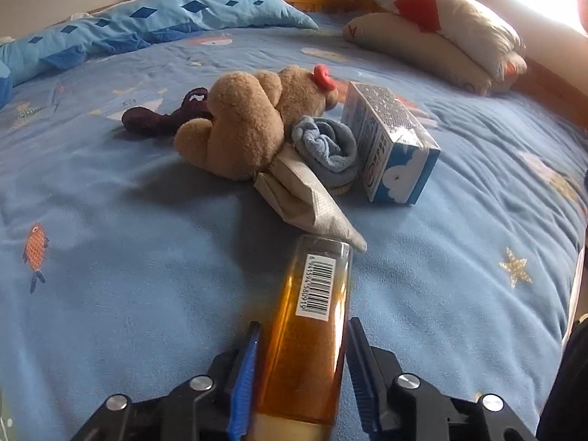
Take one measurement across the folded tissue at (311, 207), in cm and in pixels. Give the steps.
Actual span ≈ 2.5 cm
Edge pixels: (292, 225), (328, 193)
Span in the image = √((328 - 292)² + (225 - 193)²) = 48 px
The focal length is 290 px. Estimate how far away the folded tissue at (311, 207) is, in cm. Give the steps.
Depth = focal length · actual span / span in the image = 290 · 2.5 / 48 = 15.1 cm
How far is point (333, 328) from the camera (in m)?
0.107
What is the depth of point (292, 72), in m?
0.178
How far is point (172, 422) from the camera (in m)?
0.058
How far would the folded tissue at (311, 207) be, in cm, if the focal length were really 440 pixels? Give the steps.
Depth = focal length · actual span / span in the image = 440 · 2.5 / 48 = 22.9 cm
